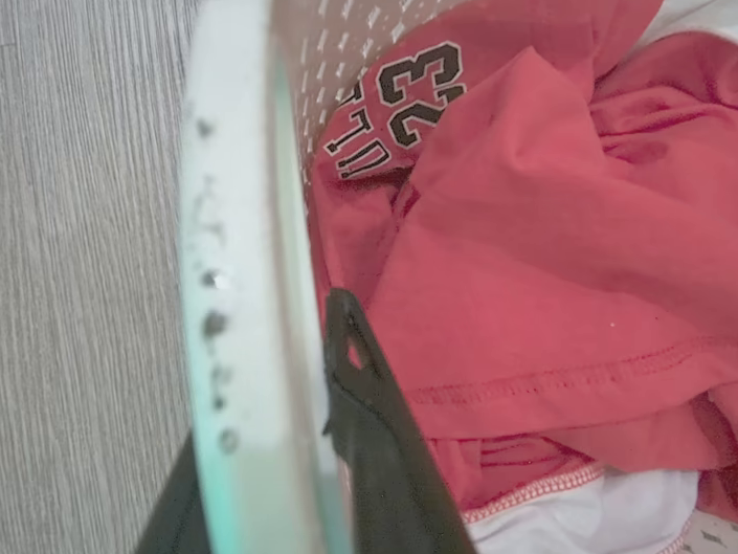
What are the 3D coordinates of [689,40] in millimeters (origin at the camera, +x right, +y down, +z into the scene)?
(121, -90, 195)

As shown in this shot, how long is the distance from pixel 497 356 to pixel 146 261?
161 mm

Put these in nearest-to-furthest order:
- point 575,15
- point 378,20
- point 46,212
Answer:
point 378,20, point 575,15, point 46,212

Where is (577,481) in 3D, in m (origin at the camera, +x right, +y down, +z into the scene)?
(0.066, 0.065, 0.173)

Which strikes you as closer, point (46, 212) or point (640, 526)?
point (640, 526)

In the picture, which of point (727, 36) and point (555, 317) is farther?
point (727, 36)

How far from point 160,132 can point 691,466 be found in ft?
0.81

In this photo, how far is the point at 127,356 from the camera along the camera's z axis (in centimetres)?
23.1

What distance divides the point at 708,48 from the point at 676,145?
0.05 metres

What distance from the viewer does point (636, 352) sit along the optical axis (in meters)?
0.17

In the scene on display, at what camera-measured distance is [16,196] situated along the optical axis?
0.729 ft

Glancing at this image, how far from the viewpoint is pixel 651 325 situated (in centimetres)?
16.7

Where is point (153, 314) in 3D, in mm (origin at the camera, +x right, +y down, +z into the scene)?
(-101, 18, 232)

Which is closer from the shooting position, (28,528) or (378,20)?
(378,20)

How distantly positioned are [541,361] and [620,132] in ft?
0.30

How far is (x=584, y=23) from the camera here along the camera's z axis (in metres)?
0.18

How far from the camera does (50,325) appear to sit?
0.741ft

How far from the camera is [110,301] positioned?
0.23 metres

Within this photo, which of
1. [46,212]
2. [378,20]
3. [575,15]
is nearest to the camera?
[378,20]

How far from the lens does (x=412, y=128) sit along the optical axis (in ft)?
0.61

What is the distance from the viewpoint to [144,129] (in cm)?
22.9

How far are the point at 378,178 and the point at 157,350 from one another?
13.0cm

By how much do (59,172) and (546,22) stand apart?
0.22 metres
